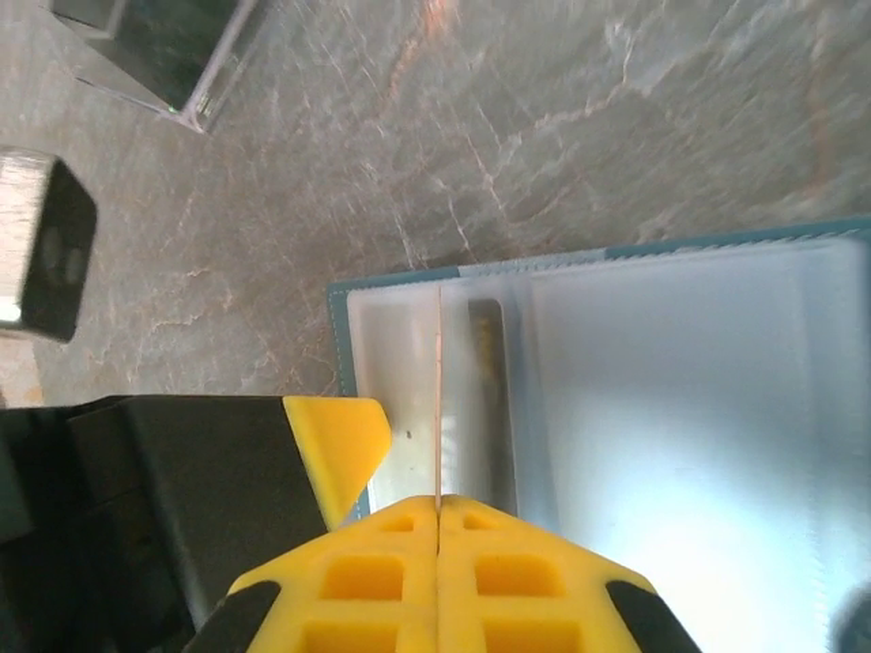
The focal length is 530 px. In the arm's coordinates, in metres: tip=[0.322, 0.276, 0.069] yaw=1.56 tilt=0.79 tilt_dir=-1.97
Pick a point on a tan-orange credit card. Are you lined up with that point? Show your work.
Tan-orange credit card: at (438, 395)
Where the gripper would land, going straight down: (567, 448)
Gap right in the picture ≈ -0.037 m
Gap up in the picture ≈ 0.006 m
Picture right, in the arm's axes = (cos(yaw), sin(yaw)) = (cos(1.56), sin(1.56)) = (0.011, 1.000)
Picture up, in the arm's axes = (-sin(yaw), cos(yaw)) = (-1.000, 0.011)
Move = gap right * picture right + gap up * picture up = -0.037 * (0.011, 1.000) + 0.006 * (-1.000, 0.011) = (-0.006, -0.037) m
Goal = tip + move = (0.322, 0.276) + (-0.006, -0.037) = (0.316, 0.239) m
Distance to move = sqrt((-0.006)^2 + (-0.037)^2) = 0.037 m
Lined up (within 0.02 m)? 0.037 >= 0.02, so no
